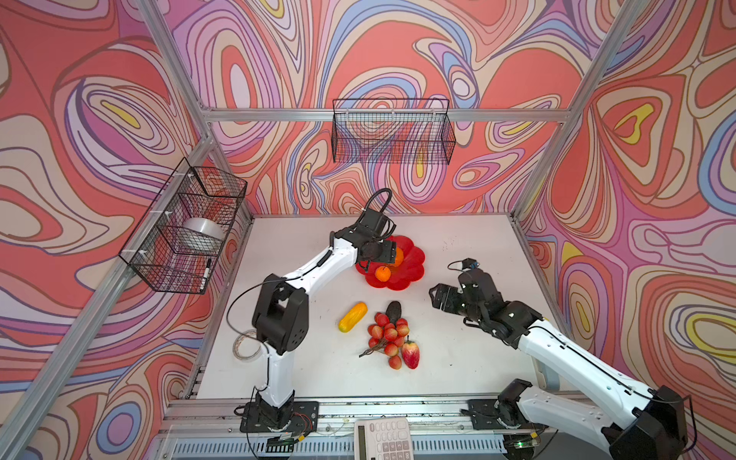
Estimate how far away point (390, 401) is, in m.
0.779
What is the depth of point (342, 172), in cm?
112.3
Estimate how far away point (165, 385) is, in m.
0.758
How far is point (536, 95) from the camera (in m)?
0.910
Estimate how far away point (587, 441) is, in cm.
50.5
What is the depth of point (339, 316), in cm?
92.9
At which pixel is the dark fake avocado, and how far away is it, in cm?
(393, 311), 90.6 cm
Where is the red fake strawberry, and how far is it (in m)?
(410, 351), 0.820 m
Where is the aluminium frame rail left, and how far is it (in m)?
(147, 226), 0.687 m
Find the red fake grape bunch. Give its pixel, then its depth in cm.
(385, 336), 81.1 cm
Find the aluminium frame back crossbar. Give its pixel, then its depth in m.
(206, 114), 0.907 m
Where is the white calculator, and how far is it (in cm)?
(372, 436), 69.7 cm
